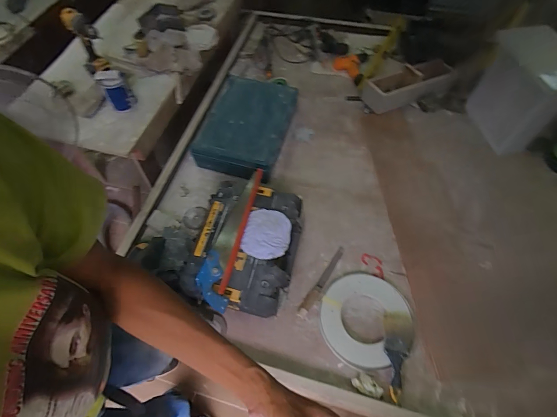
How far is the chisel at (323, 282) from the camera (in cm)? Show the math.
Opposite edges: (343, 249), (298, 315)
Physical size ~ 26.7 cm
Size in the image = sqrt((343 - 298)**2 + (315 - 249)**2) = 80 px
Focal length ~ 310 px
Distance from the camera = focal length * physical size / size in the image = 310 * 26.7 / 80 = 103.5 cm
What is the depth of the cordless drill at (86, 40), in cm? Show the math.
Opposite edges: (68, 7), (104, 71)
Physical size ~ 27.6 cm
Size in the image = sqrt((104 - 68)**2 + (71 - 7)**2) = 73 px
Distance from the camera = focal length * physical size / size in the image = 310 * 27.6 / 73 = 117.2 cm
